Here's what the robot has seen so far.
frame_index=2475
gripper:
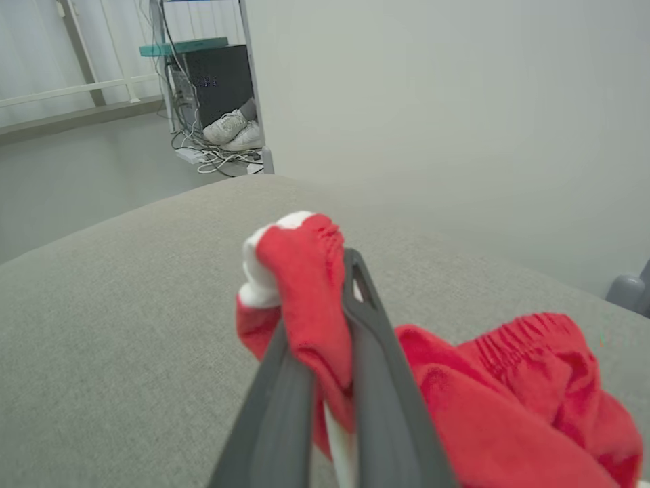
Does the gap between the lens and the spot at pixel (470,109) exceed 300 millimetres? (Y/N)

Y

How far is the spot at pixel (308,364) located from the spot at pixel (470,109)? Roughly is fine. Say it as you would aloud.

Six hundred nineteen millimetres

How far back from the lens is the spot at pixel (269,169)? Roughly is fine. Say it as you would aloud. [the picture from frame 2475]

One thousand one hundred thirty-three millimetres

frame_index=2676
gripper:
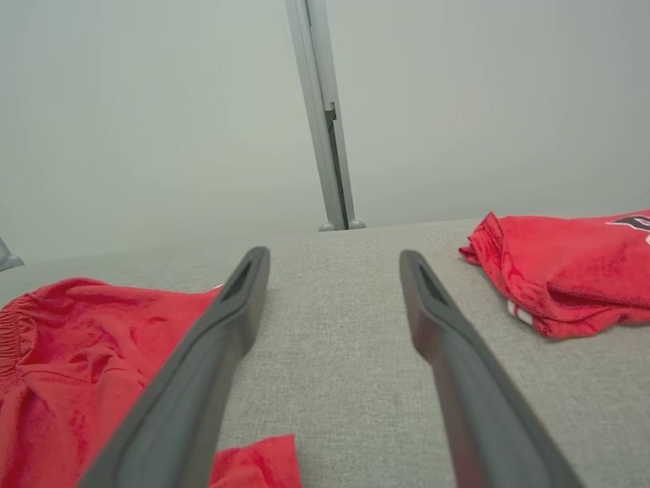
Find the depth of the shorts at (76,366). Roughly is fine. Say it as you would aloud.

Two hundred fifty-three millimetres

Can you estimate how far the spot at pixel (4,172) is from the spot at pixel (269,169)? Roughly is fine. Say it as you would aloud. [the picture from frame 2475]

One thousand nine hundred seventy-one millimetres

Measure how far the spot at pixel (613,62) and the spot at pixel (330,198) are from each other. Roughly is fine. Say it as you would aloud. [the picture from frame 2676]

Five hundred sixty-nine millimetres

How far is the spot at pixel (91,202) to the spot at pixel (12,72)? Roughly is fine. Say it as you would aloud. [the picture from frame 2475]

Nine hundred fifty millimetres

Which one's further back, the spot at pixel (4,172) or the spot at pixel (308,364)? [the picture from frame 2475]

The spot at pixel (4,172)

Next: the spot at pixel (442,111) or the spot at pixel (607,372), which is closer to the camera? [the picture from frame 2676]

The spot at pixel (607,372)

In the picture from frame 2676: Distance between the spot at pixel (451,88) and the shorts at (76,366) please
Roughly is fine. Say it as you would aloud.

Six hundred sixty-two millimetres

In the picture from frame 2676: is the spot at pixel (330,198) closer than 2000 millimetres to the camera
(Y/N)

Y

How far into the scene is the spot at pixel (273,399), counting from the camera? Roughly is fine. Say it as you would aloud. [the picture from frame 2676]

Two hundred twenty-eight millimetres

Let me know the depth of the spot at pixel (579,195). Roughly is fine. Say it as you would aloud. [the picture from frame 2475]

Four hundred ninety-six millimetres

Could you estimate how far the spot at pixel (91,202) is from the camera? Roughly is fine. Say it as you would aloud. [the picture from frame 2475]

Two thousand one hundred sixty-two millimetres

